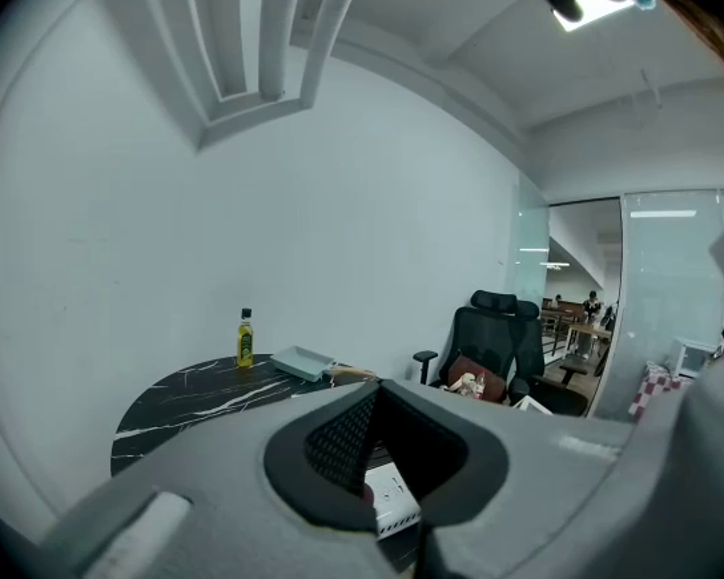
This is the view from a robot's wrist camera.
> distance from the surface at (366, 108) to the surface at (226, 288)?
I get 53.0 inches.
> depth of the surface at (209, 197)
Roughly 32.7 inches from the viewpoint.
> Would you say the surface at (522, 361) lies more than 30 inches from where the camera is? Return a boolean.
True
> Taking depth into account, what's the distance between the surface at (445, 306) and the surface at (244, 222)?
Roughly 54.1 inches.
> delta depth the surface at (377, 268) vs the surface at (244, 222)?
Approximately 10.4 inches.
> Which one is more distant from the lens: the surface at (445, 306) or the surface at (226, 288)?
I think the surface at (445, 306).
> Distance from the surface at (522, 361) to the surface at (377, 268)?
Just about 49.6 inches.
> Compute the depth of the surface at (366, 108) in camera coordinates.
40.2 inches, roughly.
